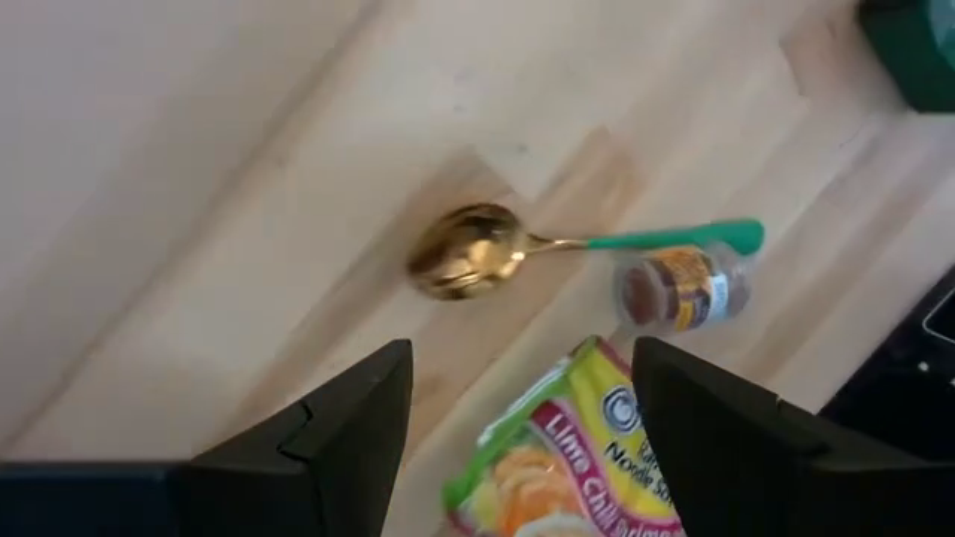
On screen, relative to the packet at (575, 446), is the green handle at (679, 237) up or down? up
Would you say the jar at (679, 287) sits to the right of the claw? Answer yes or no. yes
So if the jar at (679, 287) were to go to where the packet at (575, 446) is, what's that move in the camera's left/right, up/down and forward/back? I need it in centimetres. left: 4.7cm, down: 7.6cm, forward: 0.7cm
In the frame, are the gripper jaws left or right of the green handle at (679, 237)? left
